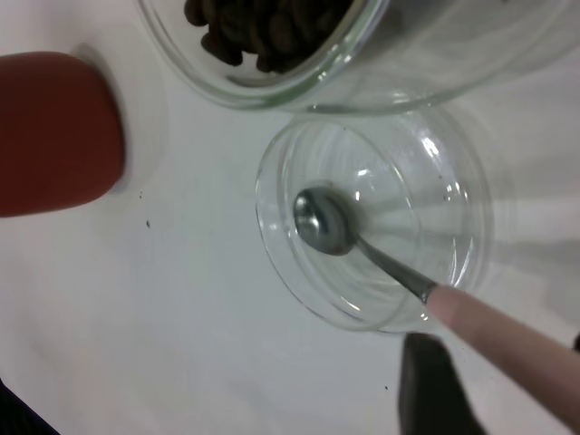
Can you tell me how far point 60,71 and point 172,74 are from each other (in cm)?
7.9

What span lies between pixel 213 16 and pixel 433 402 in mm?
89

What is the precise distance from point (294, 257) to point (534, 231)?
107mm

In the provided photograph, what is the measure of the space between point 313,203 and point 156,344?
21.5 cm

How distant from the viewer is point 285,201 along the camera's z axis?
234 millimetres

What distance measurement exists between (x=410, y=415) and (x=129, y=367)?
0.372 m

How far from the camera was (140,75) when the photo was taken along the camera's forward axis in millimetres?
297

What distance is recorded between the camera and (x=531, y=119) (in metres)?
0.149

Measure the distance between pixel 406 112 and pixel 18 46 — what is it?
35.7cm

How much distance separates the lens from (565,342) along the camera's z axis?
15.8 cm

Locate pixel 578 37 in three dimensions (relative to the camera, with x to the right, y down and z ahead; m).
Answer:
(0.071, -0.045, 0.135)

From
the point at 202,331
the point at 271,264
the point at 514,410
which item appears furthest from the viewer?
the point at 202,331

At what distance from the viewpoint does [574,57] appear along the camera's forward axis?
137mm

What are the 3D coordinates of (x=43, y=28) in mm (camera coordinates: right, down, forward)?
(-164, -132, 378)

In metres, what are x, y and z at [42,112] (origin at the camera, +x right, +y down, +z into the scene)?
(-0.127, -0.058, 0.291)

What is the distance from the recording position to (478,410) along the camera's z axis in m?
0.188

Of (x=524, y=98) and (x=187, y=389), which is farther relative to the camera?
(x=187, y=389)

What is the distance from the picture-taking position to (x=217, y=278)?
294 mm

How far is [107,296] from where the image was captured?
42.3 centimetres

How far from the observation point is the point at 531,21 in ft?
0.467

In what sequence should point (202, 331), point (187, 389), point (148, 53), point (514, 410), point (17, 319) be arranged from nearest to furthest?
point (514, 410) → point (148, 53) → point (202, 331) → point (187, 389) → point (17, 319)

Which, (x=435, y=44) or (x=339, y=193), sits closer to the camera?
(x=435, y=44)

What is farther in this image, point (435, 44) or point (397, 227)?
point (397, 227)
